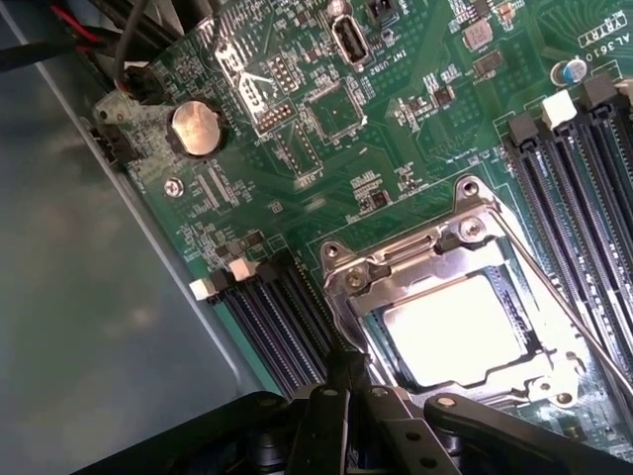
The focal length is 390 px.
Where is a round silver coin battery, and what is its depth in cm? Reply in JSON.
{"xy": [197, 129], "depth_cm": 14.6}
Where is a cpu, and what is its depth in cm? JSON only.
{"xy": [453, 331], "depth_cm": 14.8}
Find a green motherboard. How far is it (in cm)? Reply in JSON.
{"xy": [396, 149], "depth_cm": 13.8}
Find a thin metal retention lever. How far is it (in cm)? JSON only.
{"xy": [560, 297], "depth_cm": 11.8}
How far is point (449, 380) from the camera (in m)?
0.15
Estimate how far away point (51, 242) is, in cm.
12.4
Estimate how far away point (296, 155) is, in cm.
14.7
